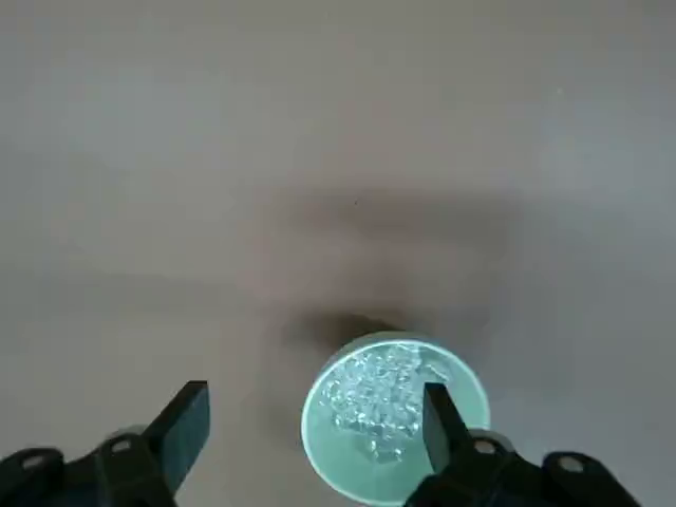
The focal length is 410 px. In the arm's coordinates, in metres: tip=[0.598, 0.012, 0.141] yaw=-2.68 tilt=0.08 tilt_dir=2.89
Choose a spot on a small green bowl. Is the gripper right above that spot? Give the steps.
Small green bowl: pixel (392, 425)
Going straight down, the gripper lands at: (320, 294)
Error right in the image ≈ 0.050 m
Error up in the image ≈ -0.088 m
Image right, in the arm's axes = (cos(yaw), sin(yaw)) = (cos(-2.68), sin(-2.68)) = (-0.895, -0.445)
Image up, in the arm's axes = (-sin(yaw), cos(yaw)) = (0.445, -0.895)
Move = error right × image right + error up × image up = 0.050 × (-0.895, -0.445) + (-0.088) × (0.445, -0.895) = (-0.084, 0.057) m
New position = tip + move = (0.598, 0.012) + (-0.084, 0.057) = (0.514, 0.069) m
Distance to move = √((-0.084)² + 0.057²) = 0.102 m
Lined up (within 0.02 m)? 0.102 ≥ 0.02, so no
